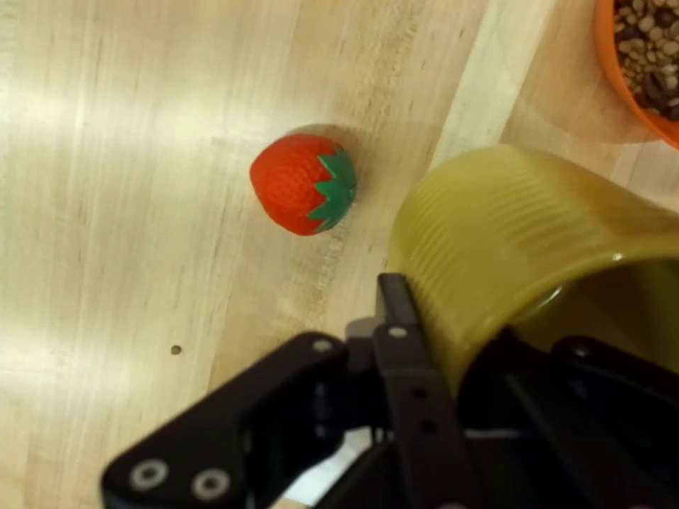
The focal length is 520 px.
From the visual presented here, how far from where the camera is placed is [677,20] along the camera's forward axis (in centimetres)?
20.7

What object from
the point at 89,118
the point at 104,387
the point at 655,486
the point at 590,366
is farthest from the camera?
the point at 104,387

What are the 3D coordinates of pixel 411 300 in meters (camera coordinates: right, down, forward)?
(0.020, 0.013, 0.147)

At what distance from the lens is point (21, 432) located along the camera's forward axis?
33.3 cm

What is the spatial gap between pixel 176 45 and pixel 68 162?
3.39 inches

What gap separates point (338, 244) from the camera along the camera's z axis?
0.892 ft

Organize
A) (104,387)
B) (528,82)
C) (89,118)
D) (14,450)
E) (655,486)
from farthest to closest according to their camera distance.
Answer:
1. (14,450)
2. (104,387)
3. (89,118)
4. (528,82)
5. (655,486)

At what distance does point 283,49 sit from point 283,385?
7.29 inches

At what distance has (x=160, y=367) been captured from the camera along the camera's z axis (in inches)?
12.07

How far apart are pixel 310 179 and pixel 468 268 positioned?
0.11 meters

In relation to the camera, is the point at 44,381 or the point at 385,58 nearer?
the point at 385,58

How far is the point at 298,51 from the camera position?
0.24 m

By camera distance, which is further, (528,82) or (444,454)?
(528,82)

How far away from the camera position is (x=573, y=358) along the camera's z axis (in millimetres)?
117

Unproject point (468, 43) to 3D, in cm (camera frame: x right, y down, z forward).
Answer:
(5.8, -9.5, 23.5)

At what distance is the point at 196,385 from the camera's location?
0.31 metres

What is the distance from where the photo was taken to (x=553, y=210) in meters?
0.13

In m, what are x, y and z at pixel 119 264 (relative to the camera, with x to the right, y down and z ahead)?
(-0.123, 0.005, 0.286)

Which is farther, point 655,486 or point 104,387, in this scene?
point 104,387

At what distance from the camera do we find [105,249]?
284mm

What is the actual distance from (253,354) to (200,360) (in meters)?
0.03

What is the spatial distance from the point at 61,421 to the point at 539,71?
0.34 meters

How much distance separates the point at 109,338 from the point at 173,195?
0.10m
